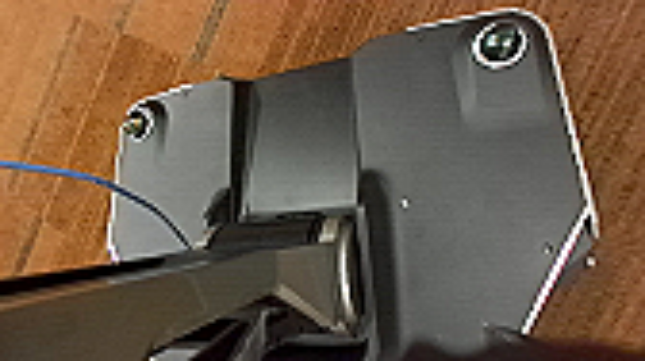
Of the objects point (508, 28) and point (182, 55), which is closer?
point (508, 28)

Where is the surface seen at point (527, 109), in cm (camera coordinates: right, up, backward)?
(22.4, 7.7, -37.6)

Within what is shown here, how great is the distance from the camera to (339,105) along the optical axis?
1.579 ft

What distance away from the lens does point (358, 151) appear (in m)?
0.436

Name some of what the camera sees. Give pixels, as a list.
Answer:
- blue wire (86,178)

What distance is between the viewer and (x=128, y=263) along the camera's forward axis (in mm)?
193

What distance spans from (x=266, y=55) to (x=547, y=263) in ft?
2.270

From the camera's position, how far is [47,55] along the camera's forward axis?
105.0cm

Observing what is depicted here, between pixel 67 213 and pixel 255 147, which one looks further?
pixel 67 213

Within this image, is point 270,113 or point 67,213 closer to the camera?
point 270,113

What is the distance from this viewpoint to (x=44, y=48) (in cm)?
105.5

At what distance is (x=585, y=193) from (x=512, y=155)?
0.247 ft

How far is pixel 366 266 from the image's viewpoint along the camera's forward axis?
0.394 metres

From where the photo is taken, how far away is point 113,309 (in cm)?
13.3

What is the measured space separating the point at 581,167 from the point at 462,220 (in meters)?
0.126

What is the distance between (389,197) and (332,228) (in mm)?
96

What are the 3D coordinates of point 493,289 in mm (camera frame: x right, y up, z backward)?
(176, -112, -354)

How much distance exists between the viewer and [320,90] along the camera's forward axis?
49.9cm
